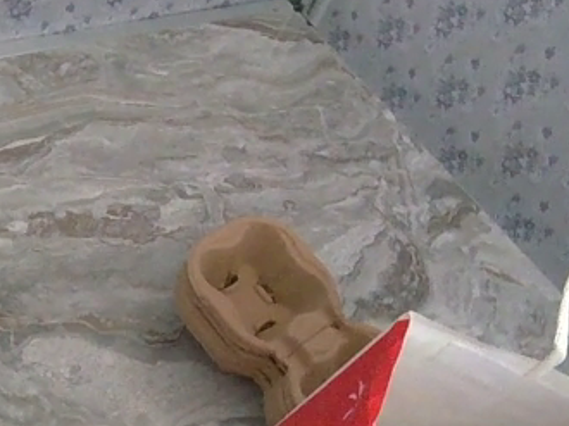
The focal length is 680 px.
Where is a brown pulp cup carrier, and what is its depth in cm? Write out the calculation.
Position in the image: (257, 300)
Edge pixels: (211, 355), (319, 262)
Apparent size = sqrt((319 - 211)**2 + (355 - 262)**2) = 143 px
Real size ~ 11.2 cm
Distance from the camera = focal length * real size / apparent size = 680 * 11.2 / 143 = 53.3 cm
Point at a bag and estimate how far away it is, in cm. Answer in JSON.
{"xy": [473, 416], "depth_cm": 31.0}
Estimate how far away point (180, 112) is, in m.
0.706
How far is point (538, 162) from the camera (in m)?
0.777
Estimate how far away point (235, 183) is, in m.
0.670
